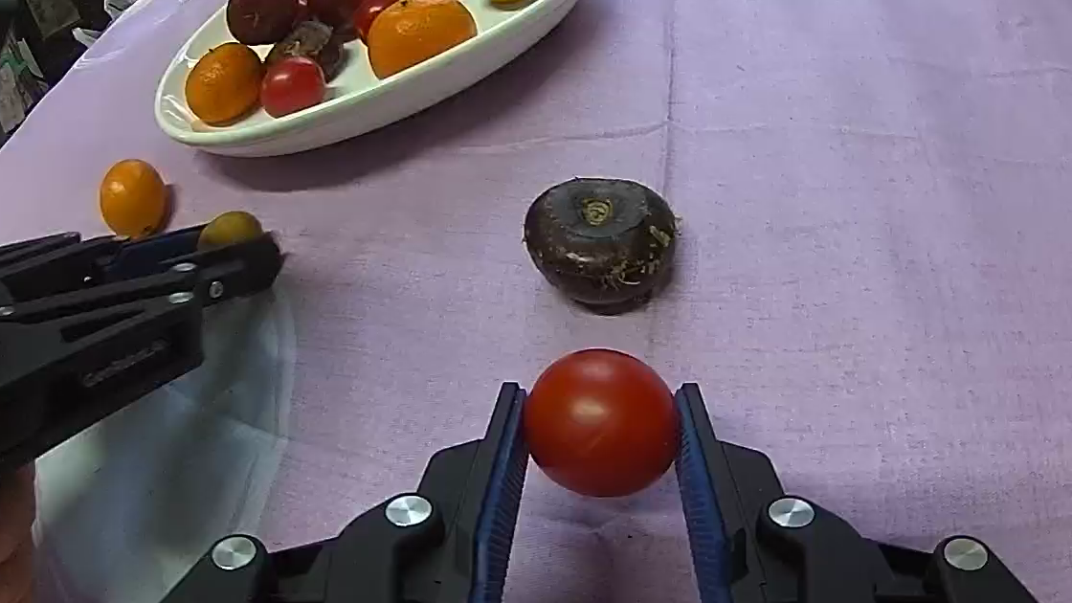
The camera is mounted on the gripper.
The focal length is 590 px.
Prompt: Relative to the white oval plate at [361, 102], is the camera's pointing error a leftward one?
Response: No.

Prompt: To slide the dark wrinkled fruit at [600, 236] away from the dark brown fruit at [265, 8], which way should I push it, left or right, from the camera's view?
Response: Right.

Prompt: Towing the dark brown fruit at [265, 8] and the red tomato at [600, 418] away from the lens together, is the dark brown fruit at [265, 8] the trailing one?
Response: No.

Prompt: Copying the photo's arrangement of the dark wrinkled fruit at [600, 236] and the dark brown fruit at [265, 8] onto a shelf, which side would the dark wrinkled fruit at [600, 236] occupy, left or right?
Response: Right.

